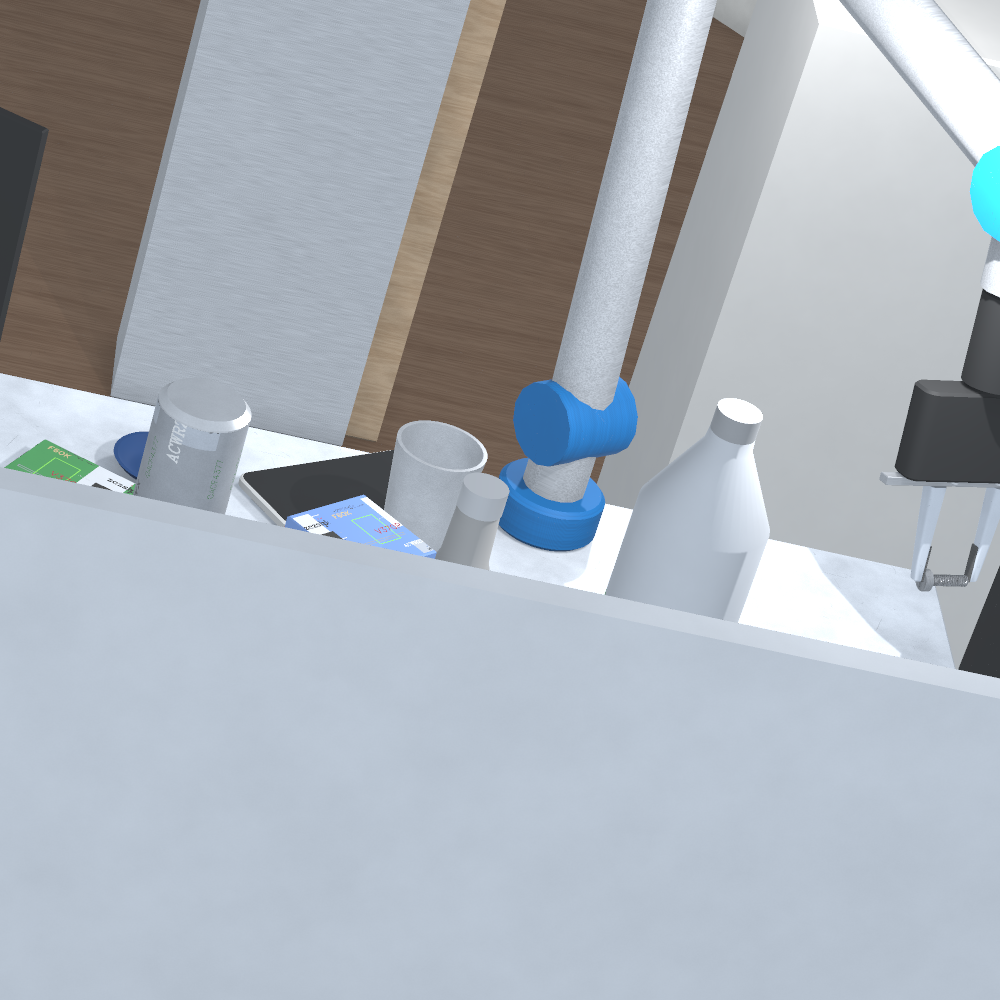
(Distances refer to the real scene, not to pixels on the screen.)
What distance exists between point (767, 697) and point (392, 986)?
10.75 inches

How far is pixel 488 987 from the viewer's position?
203.7 centimetres

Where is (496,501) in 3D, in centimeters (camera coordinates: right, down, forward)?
(-0.2, 0.1, 233.5)

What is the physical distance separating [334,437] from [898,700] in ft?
8.575

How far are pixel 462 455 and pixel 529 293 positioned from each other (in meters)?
2.353

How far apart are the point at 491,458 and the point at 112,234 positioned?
618 mm

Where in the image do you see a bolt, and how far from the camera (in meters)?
[941,581], 2.479 meters

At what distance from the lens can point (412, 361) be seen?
4763 millimetres

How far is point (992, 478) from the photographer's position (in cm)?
244.8

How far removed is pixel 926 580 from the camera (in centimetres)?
246.9

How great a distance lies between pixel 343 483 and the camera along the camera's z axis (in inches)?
107.95

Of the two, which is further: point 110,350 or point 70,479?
point 110,350

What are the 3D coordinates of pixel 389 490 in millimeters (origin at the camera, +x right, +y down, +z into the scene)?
(-79, -7, 2652)

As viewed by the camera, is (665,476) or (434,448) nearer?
(665,476)

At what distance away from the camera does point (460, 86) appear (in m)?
4.313

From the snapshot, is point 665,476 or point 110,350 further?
point 110,350

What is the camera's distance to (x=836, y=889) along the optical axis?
2010mm

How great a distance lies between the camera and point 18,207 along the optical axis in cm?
221.1
